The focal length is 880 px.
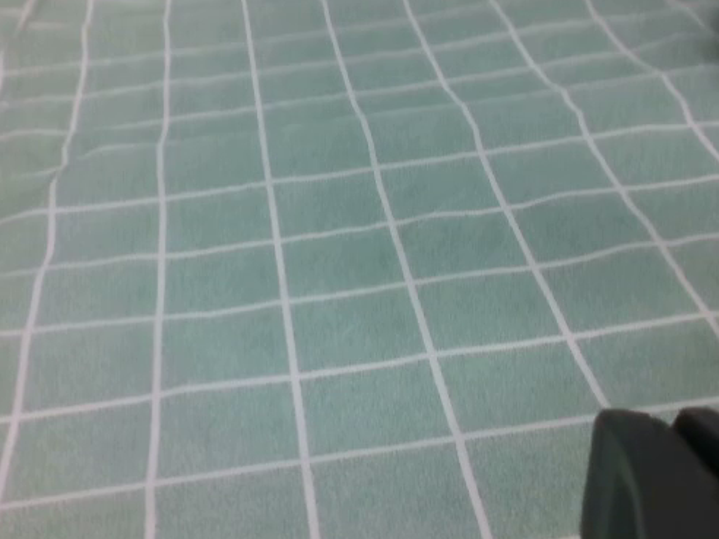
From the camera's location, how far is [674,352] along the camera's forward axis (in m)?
0.287

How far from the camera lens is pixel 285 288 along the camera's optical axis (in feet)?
1.061

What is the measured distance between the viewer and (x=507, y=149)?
384mm

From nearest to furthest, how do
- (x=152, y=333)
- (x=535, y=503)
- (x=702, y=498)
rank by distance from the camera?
(x=702, y=498)
(x=535, y=503)
(x=152, y=333)

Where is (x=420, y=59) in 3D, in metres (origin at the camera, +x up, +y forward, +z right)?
(0.107, 0.454, 0.031)

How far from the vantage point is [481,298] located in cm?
31.3

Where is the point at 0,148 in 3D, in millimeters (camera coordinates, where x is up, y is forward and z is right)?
(58, 417, -171)

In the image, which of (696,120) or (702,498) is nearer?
(702,498)

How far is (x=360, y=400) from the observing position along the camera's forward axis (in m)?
0.280

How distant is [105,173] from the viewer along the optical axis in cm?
39.2

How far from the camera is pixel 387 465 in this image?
0.260 metres

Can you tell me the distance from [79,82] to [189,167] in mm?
113

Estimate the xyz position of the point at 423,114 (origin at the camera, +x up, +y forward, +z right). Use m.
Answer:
(0.072, 0.411, 0.029)

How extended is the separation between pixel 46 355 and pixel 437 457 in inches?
5.58

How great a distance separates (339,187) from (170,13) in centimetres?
21.6

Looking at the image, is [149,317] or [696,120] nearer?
[149,317]

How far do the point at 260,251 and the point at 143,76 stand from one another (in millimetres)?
171

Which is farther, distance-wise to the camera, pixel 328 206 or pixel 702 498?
pixel 328 206

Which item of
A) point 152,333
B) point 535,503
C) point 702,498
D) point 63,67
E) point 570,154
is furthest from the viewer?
point 63,67

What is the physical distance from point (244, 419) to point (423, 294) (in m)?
0.081

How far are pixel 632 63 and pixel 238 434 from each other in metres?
0.278

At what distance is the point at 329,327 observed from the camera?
0.306 m

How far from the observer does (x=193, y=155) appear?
0.398 m
